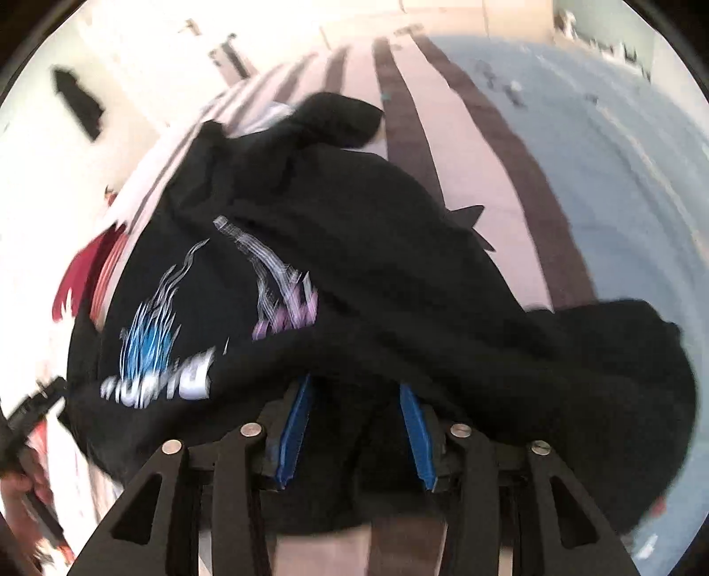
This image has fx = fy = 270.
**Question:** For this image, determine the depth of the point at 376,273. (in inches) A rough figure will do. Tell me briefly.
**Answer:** The camera sees the point at 376,273 at a depth of 6 inches.

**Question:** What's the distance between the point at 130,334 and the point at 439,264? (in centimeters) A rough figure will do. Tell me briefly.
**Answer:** From the point at 130,334 to the point at 439,264 it is 28 centimeters.

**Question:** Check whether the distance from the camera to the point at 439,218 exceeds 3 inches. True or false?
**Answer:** True.

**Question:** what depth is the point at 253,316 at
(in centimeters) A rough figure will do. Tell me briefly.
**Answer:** The estimated depth of the point at 253,316 from the camera is 16 centimeters.

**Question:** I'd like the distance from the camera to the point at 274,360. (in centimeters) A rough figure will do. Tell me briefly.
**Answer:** Measured from the camera, the point at 274,360 is 12 centimeters away.

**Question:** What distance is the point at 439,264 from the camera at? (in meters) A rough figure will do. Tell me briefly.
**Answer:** Along the camera's viewing axis, the point at 439,264 is 0.14 meters out.

